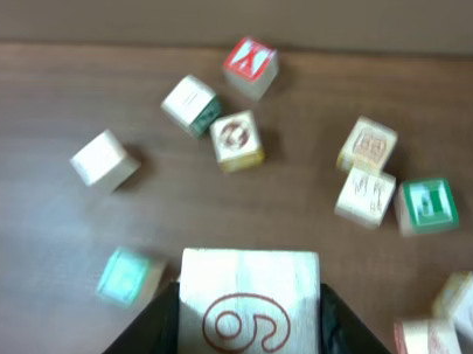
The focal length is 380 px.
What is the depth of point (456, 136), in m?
0.285
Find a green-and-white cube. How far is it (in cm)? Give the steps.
Position in the image: (425, 205)
Edge pixels: (423, 180), (429, 233)
Size in the image = sqrt((429 - 423)^2 + (233 - 180)^2) = 53 px
Physical size: about 3.4 cm
Distance = focal length * physical size / size in the image = 380 * 3.4 / 53 = 24.4 cm
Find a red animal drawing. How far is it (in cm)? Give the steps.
Position in the image: (234, 340)
Edge pixels: (202, 324), (290, 324)
Size in the image = 290 - 202 = 88 px
Physical size: about 1.8 cm
Distance = focal length * physical size / size in the image = 380 * 1.8 / 88 = 7.8 cm
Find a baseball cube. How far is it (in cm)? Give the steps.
Position in the image: (251, 68)
Edge pixels: (237, 88), (265, 46)
Size in the image = sqrt((265 - 237)^2 + (88 - 46)^2) = 50 px
Physical size: about 3.9 cm
Distance = focal length * physical size / size in the image = 380 * 3.9 / 50 = 29.6 cm
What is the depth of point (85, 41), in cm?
35.6
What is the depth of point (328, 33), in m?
0.301
